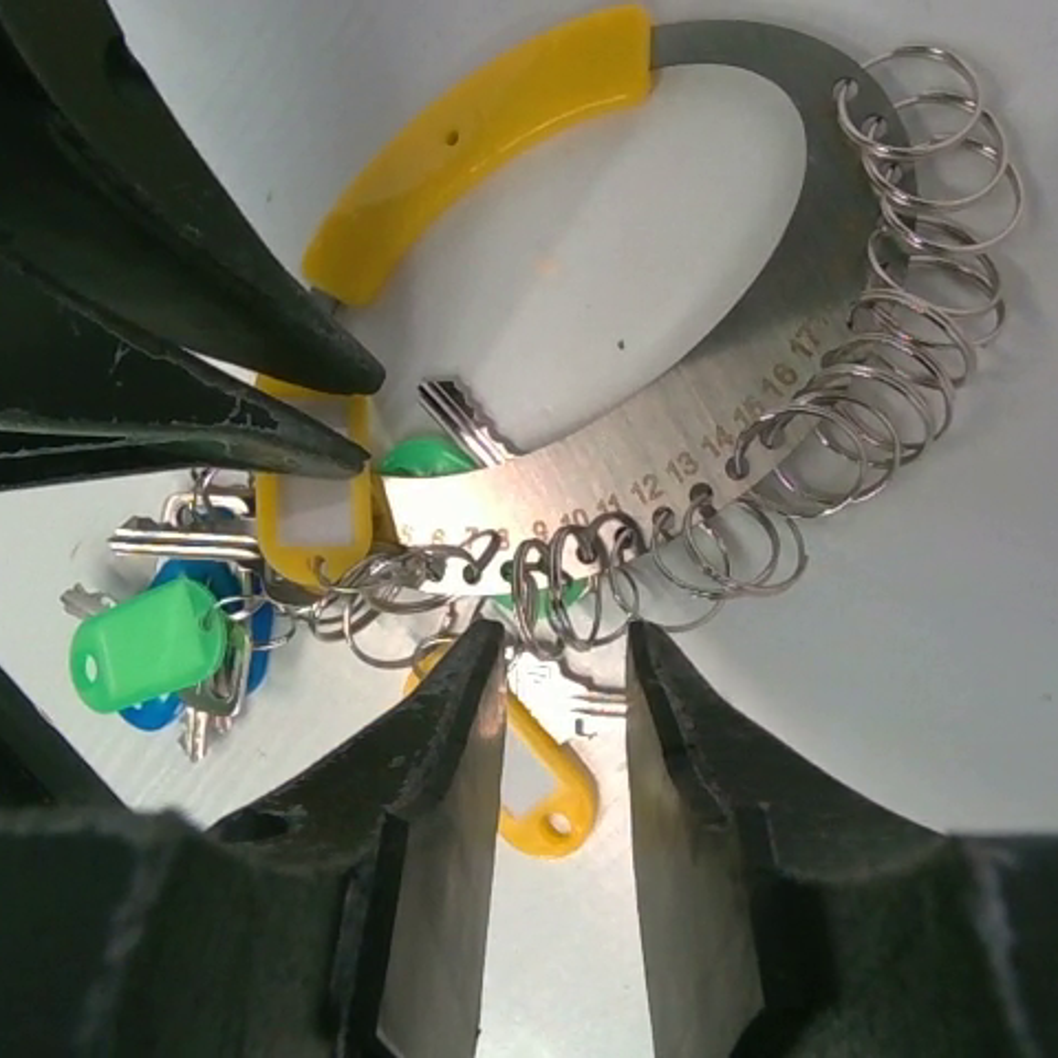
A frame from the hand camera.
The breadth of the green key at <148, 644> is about 2.1 centimeters.
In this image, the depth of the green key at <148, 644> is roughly 19.7 centimeters.
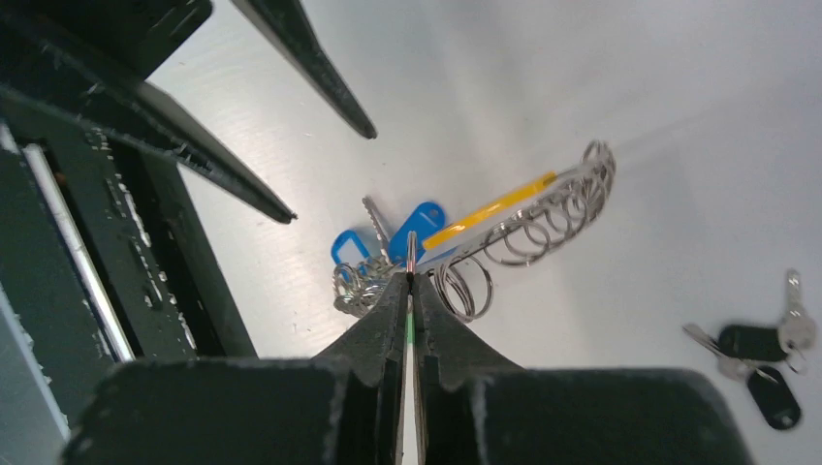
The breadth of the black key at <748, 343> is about 2.2 centimeters.
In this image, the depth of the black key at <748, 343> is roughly 26.3 centimeters.
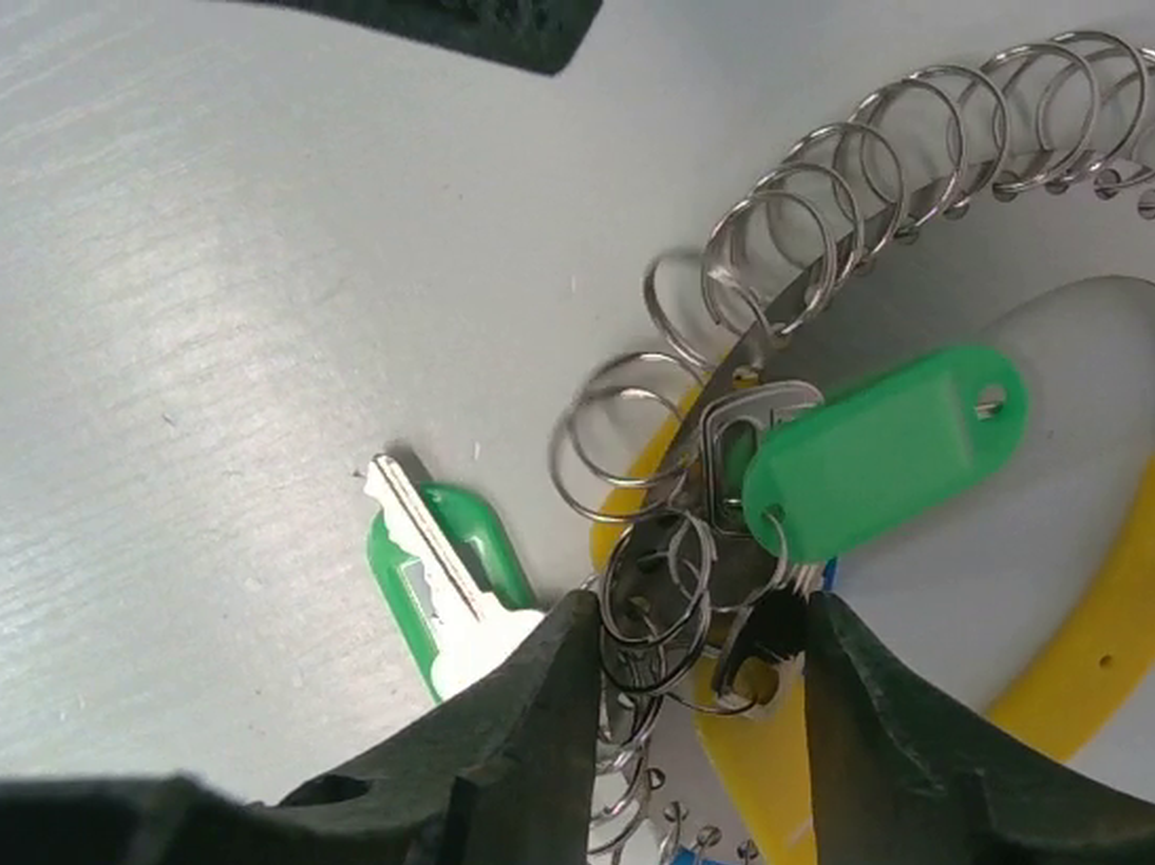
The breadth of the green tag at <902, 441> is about 2.1 centimeters.
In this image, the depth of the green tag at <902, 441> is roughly 13.8 centimeters.
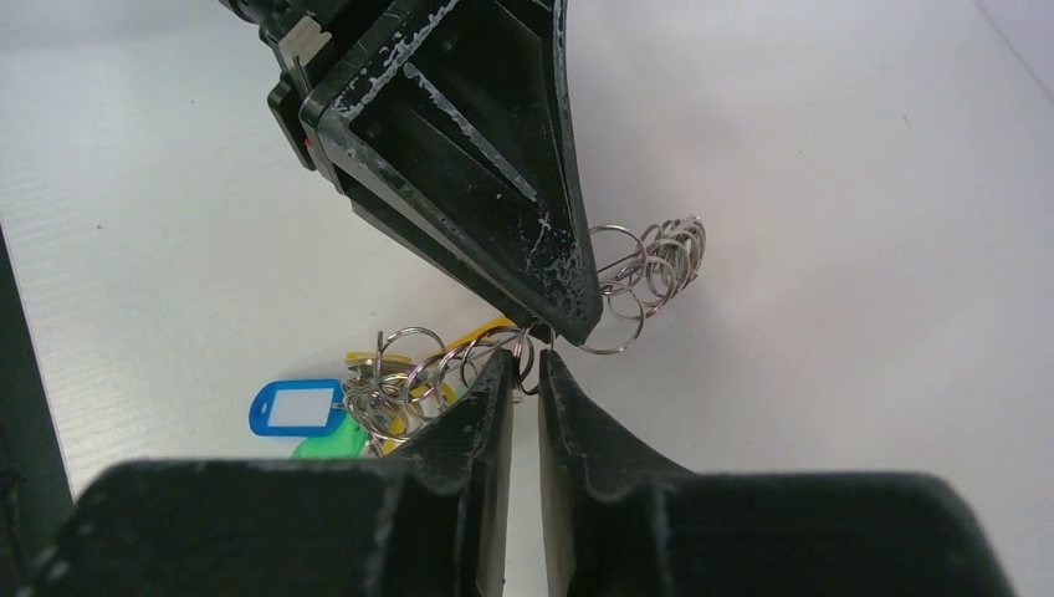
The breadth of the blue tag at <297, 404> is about 2.2 centimeters.
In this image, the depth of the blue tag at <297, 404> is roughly 21.8 centimeters.
